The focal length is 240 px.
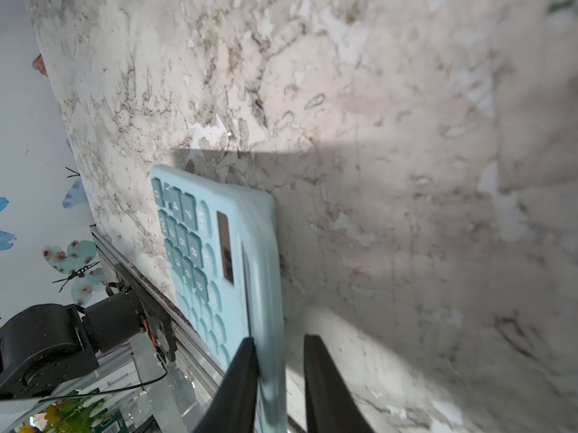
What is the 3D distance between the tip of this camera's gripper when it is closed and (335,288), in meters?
0.036

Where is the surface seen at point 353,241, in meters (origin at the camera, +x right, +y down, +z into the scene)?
(0.025, 0.009, 0.097)

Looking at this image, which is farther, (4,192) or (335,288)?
(4,192)

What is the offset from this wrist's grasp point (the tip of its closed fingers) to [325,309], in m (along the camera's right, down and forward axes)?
(0.023, -0.009, 0.022)

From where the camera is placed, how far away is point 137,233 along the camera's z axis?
0.289m

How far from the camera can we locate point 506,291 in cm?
7.0

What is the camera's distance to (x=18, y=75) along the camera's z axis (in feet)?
1.322

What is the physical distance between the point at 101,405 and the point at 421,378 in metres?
0.809

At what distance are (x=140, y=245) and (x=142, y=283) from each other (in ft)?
0.224

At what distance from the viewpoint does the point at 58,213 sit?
0.479 metres

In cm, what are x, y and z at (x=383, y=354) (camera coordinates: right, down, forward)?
(3.9, 5.3, 10.2)

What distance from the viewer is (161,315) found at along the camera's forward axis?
282 millimetres

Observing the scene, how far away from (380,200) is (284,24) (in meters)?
0.069

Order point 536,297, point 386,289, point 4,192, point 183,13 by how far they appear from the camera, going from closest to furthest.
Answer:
point 536,297 → point 386,289 → point 183,13 → point 4,192

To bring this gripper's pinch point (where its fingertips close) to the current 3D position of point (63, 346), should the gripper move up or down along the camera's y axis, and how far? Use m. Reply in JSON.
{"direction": "down", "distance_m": 0.084}

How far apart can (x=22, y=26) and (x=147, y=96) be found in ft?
1.595

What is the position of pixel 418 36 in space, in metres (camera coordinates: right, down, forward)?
(0.034, -0.044, 0.066)

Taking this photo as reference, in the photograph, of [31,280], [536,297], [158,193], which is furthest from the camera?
[31,280]

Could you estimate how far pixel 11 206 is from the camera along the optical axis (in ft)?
1.397

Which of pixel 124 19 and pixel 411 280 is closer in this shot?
pixel 411 280

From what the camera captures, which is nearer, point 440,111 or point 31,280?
point 440,111

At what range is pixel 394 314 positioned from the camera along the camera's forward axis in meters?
0.094

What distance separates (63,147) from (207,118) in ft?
1.769

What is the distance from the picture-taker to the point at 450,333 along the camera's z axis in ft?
0.273

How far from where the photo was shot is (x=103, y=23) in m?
0.186

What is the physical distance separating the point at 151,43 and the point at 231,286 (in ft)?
0.500

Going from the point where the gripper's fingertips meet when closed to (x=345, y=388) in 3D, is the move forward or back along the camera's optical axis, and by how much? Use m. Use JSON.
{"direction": "back", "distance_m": 0.025}
